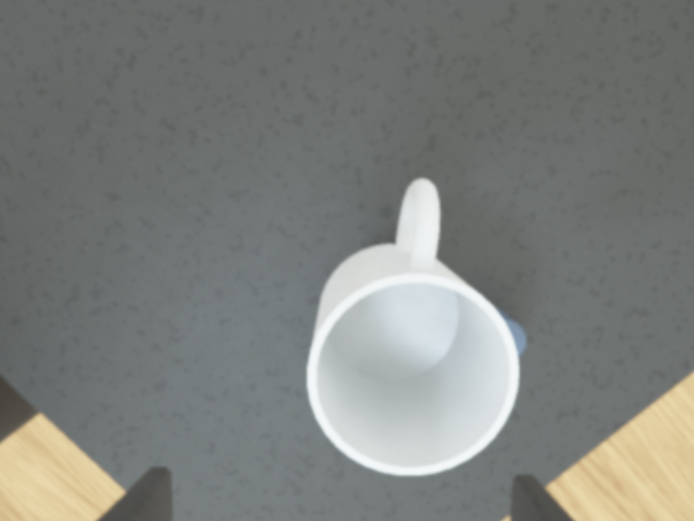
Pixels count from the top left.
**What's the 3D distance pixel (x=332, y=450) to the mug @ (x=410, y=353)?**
about 7.8 cm

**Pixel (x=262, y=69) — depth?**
about 30.6 cm

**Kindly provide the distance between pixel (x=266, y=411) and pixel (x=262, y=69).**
about 19.6 cm

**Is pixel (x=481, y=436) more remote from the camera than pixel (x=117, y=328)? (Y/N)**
N

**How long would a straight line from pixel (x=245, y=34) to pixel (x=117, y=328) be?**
about 18.0 cm

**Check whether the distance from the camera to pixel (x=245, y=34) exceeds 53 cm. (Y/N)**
N

